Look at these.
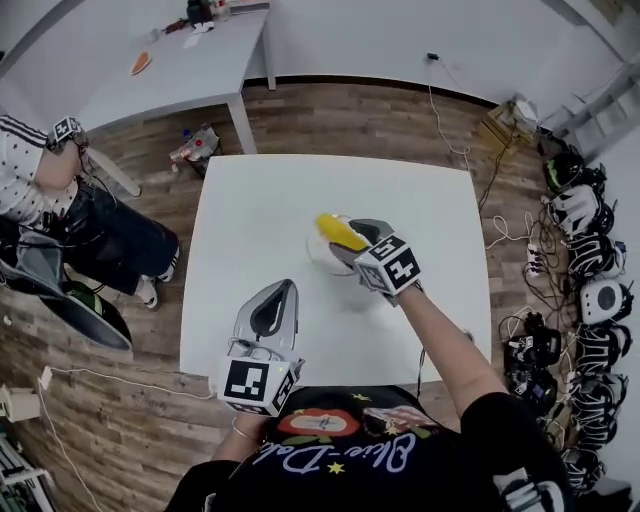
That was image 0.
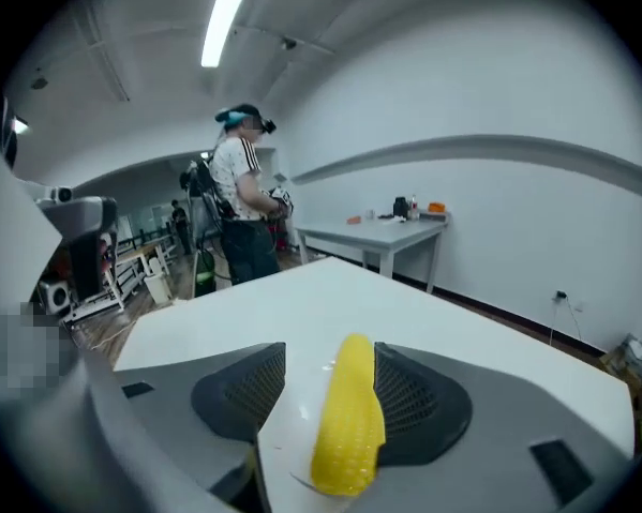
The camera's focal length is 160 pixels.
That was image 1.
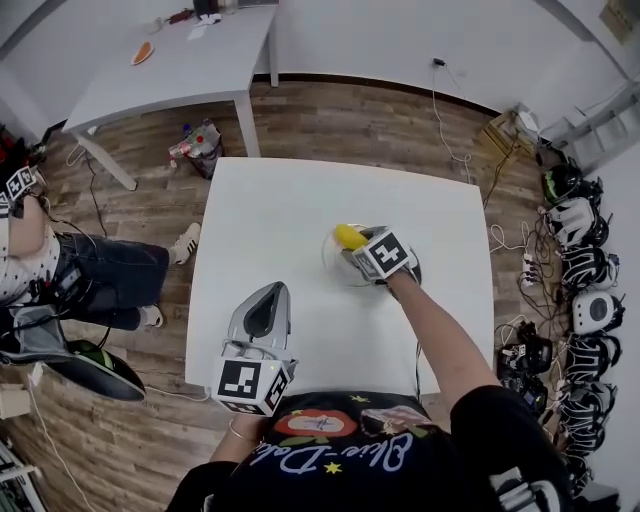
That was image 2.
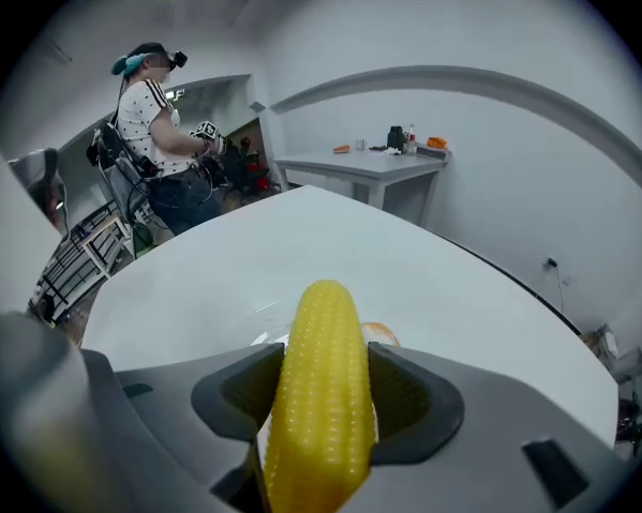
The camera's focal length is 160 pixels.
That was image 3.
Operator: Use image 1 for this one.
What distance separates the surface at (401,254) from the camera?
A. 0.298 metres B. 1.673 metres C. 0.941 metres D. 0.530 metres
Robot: B
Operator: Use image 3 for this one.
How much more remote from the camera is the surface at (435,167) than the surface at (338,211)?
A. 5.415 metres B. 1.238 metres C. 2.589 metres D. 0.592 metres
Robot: D
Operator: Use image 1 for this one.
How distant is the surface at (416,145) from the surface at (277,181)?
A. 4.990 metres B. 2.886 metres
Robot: B
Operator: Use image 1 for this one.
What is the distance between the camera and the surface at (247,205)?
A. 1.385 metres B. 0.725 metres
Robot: B
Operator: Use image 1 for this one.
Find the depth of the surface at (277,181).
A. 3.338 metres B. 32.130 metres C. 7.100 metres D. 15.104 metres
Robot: A
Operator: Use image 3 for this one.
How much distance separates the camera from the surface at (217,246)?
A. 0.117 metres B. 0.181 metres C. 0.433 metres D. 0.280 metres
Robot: D
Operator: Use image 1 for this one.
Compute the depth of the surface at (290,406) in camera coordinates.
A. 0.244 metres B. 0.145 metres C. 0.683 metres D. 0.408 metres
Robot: B
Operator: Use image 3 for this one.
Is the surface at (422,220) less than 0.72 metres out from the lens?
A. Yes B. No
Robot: B
